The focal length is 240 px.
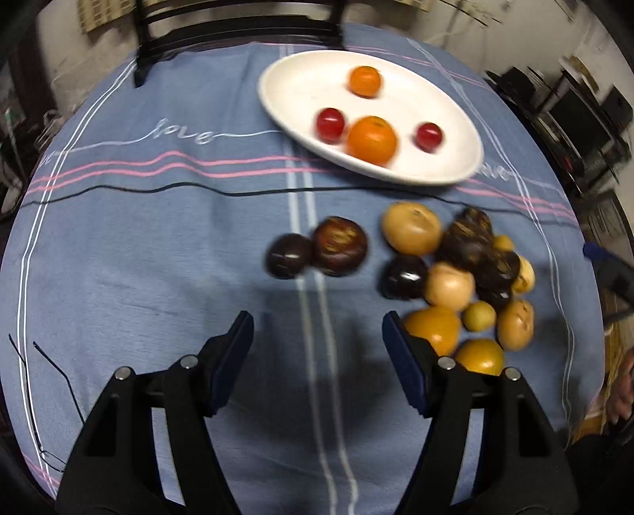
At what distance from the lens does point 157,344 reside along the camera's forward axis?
4.98 inches

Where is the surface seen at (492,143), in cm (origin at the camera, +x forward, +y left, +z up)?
(27.2, -26.7, 16.4)

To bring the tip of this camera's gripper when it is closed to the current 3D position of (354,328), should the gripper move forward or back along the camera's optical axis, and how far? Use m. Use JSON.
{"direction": "forward", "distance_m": 0.024}

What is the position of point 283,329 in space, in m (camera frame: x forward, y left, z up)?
(0.147, 0.021, -0.049)

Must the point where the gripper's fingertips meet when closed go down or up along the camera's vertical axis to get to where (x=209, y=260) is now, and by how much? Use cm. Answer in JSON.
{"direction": "up", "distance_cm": 2.8}

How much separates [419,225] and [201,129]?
218mm

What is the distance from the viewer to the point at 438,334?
0.129 metres

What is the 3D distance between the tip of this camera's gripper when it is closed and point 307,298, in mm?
29

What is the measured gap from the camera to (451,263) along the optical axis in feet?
0.502

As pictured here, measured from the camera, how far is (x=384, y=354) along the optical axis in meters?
0.149

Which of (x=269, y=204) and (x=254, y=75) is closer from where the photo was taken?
(x=269, y=204)

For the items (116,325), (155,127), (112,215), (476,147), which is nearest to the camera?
(116,325)

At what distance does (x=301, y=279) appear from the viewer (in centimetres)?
16.4

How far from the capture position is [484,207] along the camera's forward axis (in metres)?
0.217

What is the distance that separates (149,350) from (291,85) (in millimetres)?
291

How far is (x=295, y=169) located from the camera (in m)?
0.196

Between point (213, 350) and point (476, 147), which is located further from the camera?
point (476, 147)

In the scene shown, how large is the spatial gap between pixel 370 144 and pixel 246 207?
0.352 feet

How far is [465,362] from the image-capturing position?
13.4 centimetres

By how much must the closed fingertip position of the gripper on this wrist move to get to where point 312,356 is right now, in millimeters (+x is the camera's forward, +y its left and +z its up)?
(11, 3, -31)

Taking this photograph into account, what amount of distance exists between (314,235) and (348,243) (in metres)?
0.023

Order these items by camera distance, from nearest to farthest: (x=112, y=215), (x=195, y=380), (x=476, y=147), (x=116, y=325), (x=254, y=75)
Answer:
1. (x=195, y=380)
2. (x=116, y=325)
3. (x=112, y=215)
4. (x=476, y=147)
5. (x=254, y=75)

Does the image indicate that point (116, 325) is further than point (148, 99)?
No

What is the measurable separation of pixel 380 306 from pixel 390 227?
0.184ft

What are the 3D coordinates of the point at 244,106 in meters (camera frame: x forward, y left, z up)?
(0.223, 0.079, 0.158)

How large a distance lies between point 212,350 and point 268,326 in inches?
2.62

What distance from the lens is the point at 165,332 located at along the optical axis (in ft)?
0.430
